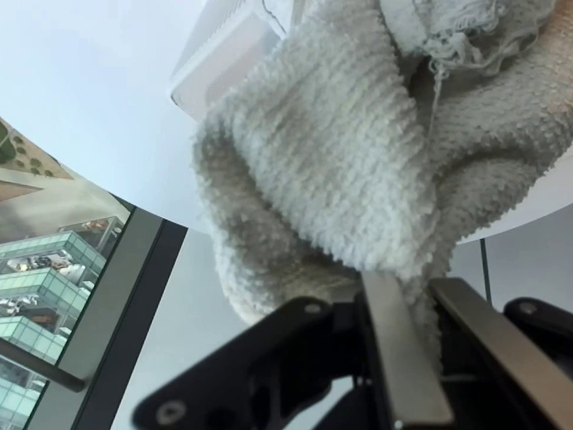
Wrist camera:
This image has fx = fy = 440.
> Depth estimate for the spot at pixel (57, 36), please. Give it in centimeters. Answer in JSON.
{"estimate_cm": 58.4}
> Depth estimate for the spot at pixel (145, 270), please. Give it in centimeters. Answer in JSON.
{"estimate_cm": 167.0}
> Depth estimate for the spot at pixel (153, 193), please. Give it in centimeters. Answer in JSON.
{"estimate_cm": 82.3}
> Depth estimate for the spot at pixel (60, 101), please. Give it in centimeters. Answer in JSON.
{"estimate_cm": 67.8}
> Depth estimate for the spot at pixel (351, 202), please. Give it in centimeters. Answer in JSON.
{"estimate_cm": 14.0}
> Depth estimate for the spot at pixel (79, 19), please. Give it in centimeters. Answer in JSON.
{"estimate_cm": 55.6}
